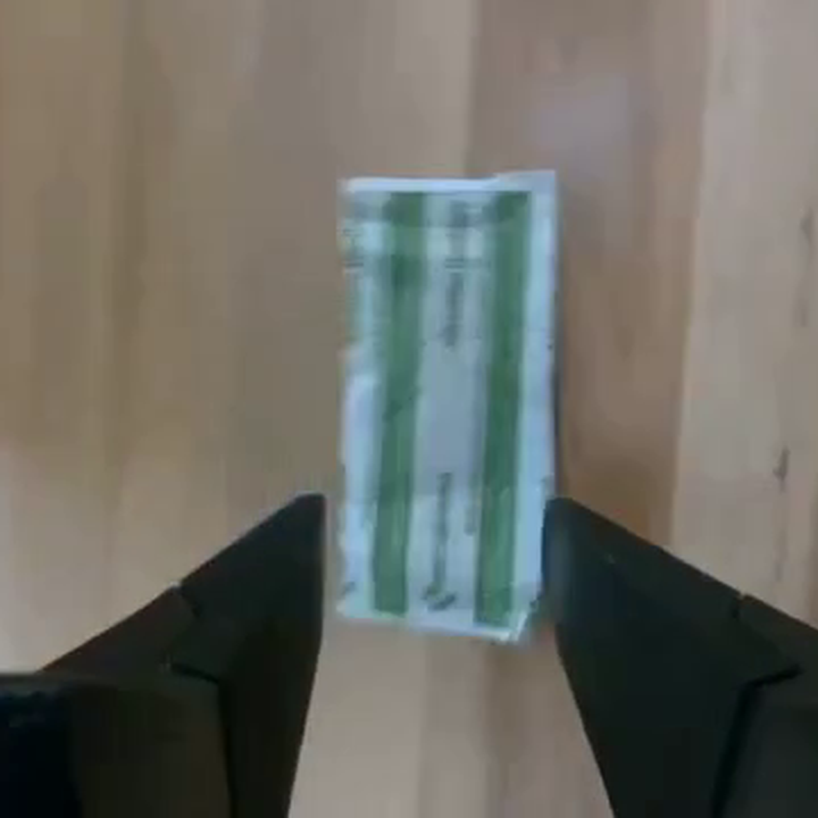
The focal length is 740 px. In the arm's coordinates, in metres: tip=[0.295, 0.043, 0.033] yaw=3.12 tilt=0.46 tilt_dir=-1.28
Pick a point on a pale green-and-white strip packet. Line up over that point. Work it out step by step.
Pale green-and-white strip packet: at (446, 410)
Spot straight below the gripper: (456, 529)
Offset right in the picture ≈ -0.002 m
Offset up in the picture ≈ 0.023 m
Picture right, in the arm's axes = (cos(yaw), sin(yaw)) = (cos(3.12), sin(3.12)) = (-1.000, 0.022)
Picture up, in the arm's axes = (-sin(yaw), cos(yaw)) = (-0.022, -1.000)
Move = offset right × picture right + offset up × picture up = -0.002 × (-1.000, 0.022) + 0.023 × (-0.022, -1.000) = (0.001, -0.023) m
New position = tip + move = (0.295, 0.043) + (0.001, -0.023) = (0.296, 0.020) m
Length of the move = √(0.001² + (-0.023)²) = 0.023 m
Lined up before moving (within 0.02 m)? 0.023 ≥ 0.02, so no
